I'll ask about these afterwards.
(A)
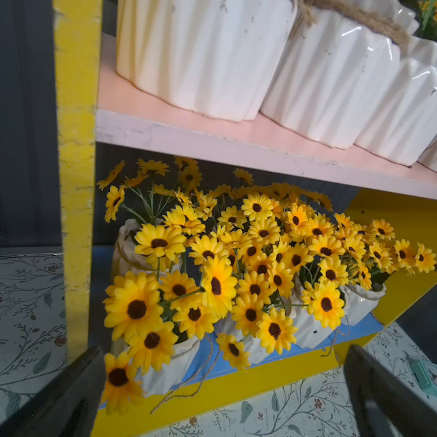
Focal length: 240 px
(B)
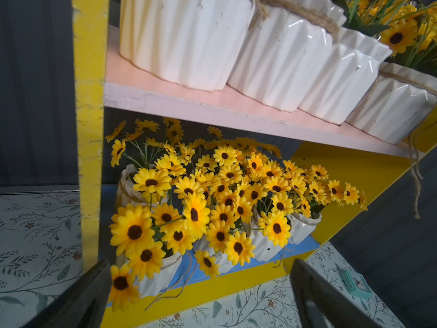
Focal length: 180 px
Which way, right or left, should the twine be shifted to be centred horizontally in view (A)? left
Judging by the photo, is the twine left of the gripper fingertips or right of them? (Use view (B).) right
